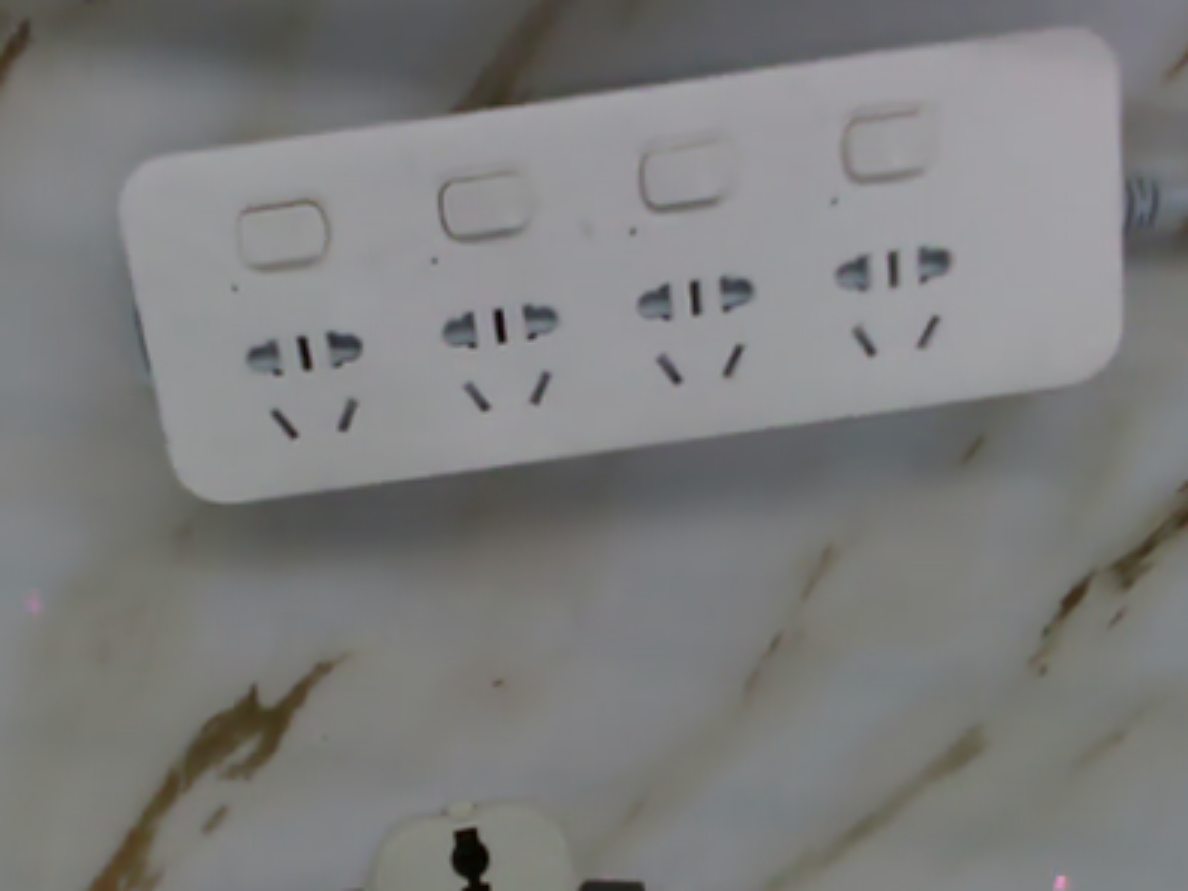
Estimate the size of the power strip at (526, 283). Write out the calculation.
Physical size ≈ 20.7 cm
Endpoints: (144, 338), (1121, 198)
Size in pixels = sqrt((1121 - 144)^2 + (338 - 198)^2) = 987 px
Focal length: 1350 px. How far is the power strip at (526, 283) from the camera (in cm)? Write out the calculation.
Depth = focal length * physical size / size in pixels = 1350 * 20.7 / 987 = 28.3 cm
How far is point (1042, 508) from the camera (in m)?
0.33
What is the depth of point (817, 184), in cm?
28.1
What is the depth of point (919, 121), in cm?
27.9
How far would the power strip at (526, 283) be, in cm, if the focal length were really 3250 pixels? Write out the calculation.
Depth = focal length * physical size / size in pixels = 3250 * 20.7 / 987 = 68.2 cm
